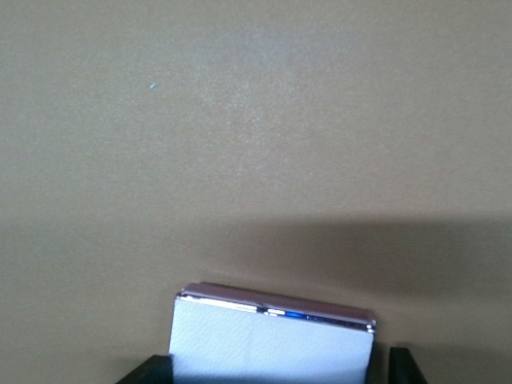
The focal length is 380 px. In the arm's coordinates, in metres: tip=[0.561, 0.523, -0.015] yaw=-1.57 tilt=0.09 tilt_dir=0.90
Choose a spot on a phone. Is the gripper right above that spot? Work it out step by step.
Phone: at (272, 366)
Going straight down, the gripper lands at: (283, 357)
Error right in the picture ≈ -0.001 m
Error up in the picture ≈ 0.008 m (measured in the arm's xy plane; from this camera angle, the point appears below the landing spot)
Picture right, in the arm's axes = (cos(yaw), sin(yaw)) = (cos(-1.57), sin(-1.57)) = (0.001, -1.000)
Picture up, in the arm's axes = (-sin(yaw), cos(yaw)) = (1.000, 0.001)
Move = error right · picture right + error up · picture up = -0.001 · (0.001, -1.000) + 0.008 · (1.000, 0.001) = (0.008, 0.001) m
Target = tip + move = (0.561, 0.523) + (0.008, 0.001) = (0.569, 0.524) m
Length of the move = √(0.008² + 0.001²) = 0.008 m
Lined up (within 0.02 m)? 0.008 < 0.02, so yes
